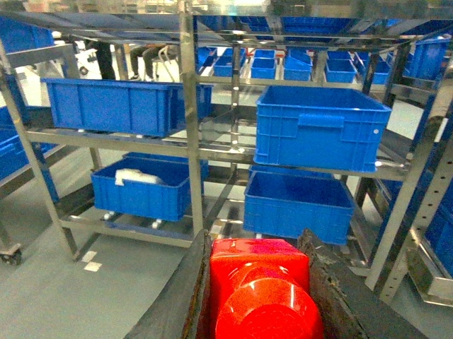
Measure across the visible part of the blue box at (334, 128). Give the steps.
Physical size ≈ 30.8 cm
Endpoints: (257, 122), (382, 132)
Apparent size = sqrt((382 - 257)^2 + (132 - 122)^2) = 125 px
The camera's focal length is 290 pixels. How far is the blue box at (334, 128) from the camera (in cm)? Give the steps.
Depth = focal length * physical size / apparent size = 290 * 30.8 / 125 = 71.5 cm
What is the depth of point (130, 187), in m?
1.21
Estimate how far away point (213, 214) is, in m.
1.31
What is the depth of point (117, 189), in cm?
123.2
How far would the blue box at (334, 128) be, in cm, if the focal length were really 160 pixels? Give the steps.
Depth = focal length * physical size / apparent size = 160 * 30.8 / 125 = 39.4 cm
